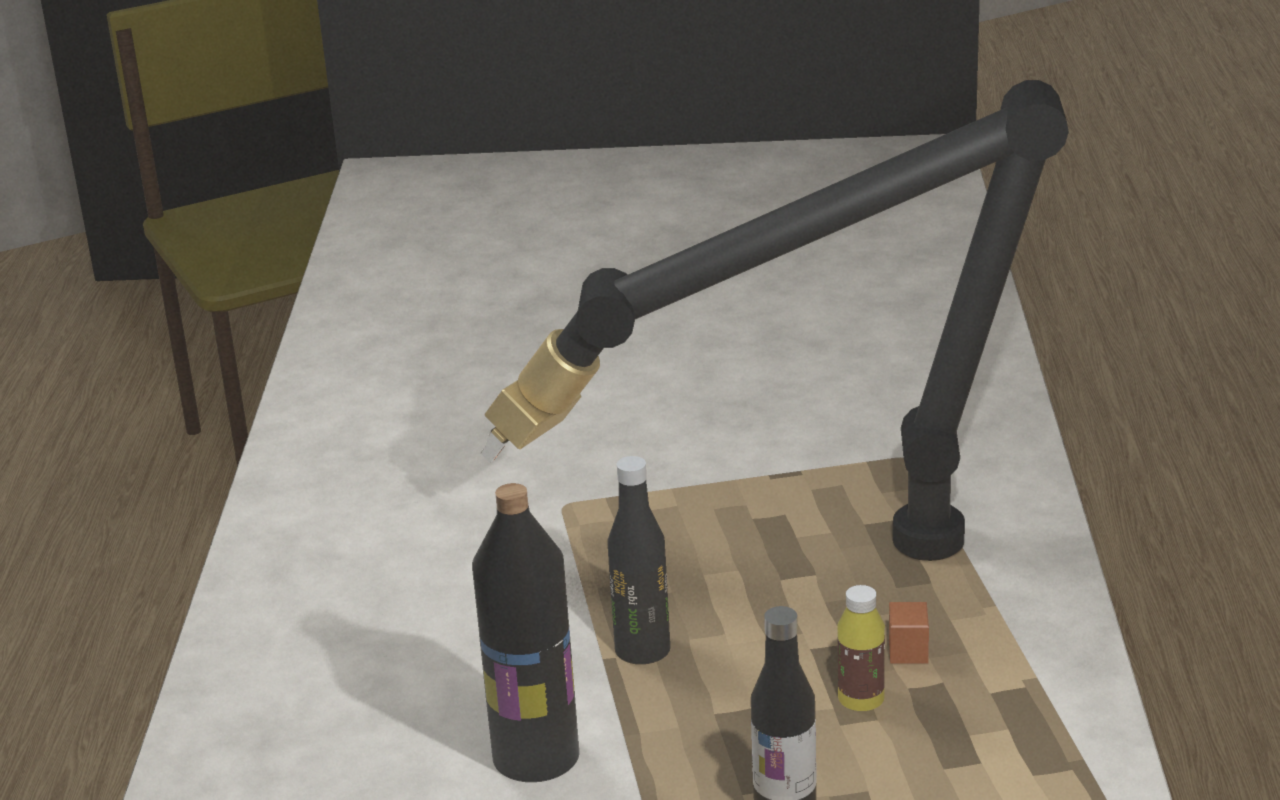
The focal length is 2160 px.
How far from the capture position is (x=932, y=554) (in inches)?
95.65

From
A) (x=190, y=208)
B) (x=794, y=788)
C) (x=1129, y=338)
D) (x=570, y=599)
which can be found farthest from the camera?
(x=1129, y=338)

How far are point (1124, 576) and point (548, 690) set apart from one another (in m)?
1.772

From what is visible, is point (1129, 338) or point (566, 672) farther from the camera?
point (1129, 338)

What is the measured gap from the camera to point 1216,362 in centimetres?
423.9

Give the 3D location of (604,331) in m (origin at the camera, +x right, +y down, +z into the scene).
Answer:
(-0.037, -0.072, 2.274)

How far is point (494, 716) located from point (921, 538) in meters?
0.572

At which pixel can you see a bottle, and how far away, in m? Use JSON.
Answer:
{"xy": [637, 571], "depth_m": 2.237}

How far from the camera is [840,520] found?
2.521 metres

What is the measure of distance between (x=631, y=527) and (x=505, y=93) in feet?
4.704

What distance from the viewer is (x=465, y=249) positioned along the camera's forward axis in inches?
127.02

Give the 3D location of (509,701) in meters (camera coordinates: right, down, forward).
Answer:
(-0.126, 0.292, 2.092)

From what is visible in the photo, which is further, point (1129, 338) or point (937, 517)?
point (1129, 338)

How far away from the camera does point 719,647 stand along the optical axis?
7.595 ft

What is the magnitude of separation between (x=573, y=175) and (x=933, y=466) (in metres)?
1.228

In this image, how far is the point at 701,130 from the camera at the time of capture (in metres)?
3.522

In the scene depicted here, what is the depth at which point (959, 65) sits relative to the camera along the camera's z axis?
346.0cm

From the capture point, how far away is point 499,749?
7.003ft
